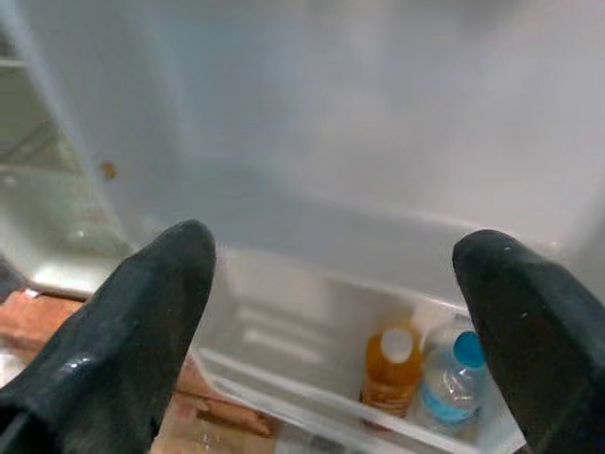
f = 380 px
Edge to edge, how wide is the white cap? That'd be about 1.2 inches.
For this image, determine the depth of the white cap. Depth: 15.1 inches.
